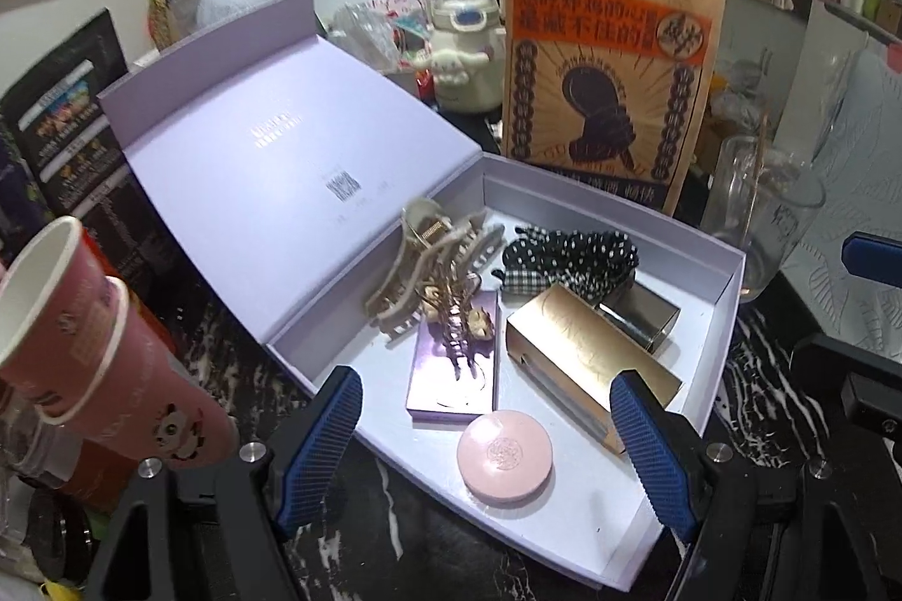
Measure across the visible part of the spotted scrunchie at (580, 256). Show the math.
Physical size ≈ 9.5 cm
Edge pixels: (501, 255), (634, 273)
Size in the image = √((634 - 501)² + (273 - 255)²) = 134 px
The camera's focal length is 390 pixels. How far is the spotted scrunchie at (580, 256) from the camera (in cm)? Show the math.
Depth = focal length · physical size / size in the image = 390 · 9.5 / 134 = 27.6 cm
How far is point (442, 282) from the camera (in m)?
0.231
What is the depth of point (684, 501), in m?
0.061
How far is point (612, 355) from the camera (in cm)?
20.1
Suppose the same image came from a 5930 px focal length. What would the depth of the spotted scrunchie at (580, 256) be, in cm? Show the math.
Depth = focal length · physical size / size in the image = 5930 · 9.5 / 134 = 420.4 cm
